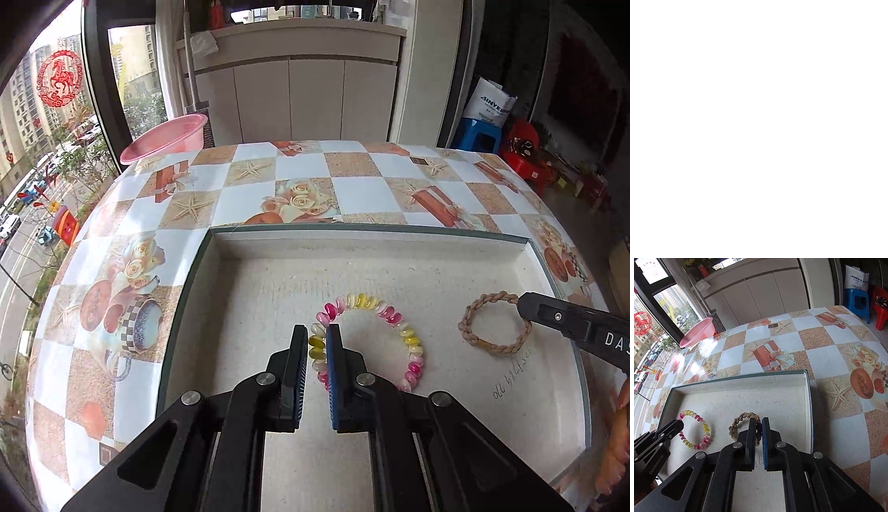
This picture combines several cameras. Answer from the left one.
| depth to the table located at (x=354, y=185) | 25.7 centimeters |
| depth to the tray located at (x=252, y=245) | 17.9 centimeters |
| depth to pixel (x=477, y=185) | 27.6 centimeters |
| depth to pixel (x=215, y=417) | 6.1 centimeters |
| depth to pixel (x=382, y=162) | 29.4 centimeters |
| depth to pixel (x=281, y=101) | 107.8 centimeters |
